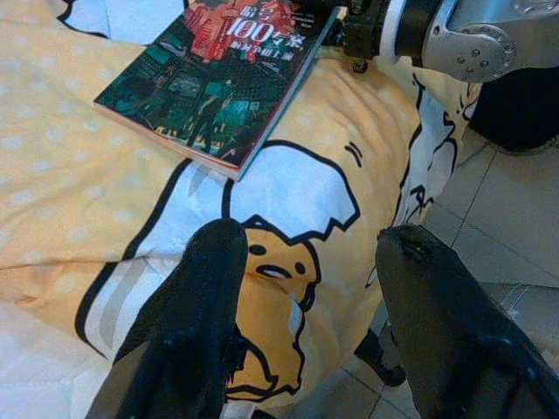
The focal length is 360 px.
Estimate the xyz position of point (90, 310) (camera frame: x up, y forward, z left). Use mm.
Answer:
(-57, 206, 113)

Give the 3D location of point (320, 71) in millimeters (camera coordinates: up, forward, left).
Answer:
(133, 331, -34)

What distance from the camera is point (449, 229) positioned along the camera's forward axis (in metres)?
0.959

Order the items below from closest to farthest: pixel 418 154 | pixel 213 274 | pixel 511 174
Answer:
pixel 213 274
pixel 418 154
pixel 511 174

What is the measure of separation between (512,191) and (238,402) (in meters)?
1.067

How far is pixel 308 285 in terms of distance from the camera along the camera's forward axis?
0.909 ft

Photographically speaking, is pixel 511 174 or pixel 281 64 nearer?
pixel 281 64

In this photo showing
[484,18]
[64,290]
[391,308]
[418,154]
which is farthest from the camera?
[418,154]

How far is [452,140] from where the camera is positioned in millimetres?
439

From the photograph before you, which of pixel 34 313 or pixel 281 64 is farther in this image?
pixel 281 64

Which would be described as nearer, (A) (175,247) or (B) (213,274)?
(B) (213,274)

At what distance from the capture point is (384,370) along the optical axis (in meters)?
0.802

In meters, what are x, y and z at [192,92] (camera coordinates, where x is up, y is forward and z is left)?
(0.099, 0.290, 0.075)

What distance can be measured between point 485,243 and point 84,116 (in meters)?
0.995

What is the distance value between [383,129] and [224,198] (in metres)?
0.166

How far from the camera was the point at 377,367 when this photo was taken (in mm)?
803

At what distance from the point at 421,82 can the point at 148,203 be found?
0.318m

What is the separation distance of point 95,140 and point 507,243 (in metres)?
1.042

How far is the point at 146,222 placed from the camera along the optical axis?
0.225 metres

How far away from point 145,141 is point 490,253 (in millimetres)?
961

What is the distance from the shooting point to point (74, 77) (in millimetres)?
280

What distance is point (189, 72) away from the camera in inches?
11.82

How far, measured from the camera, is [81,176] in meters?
0.236
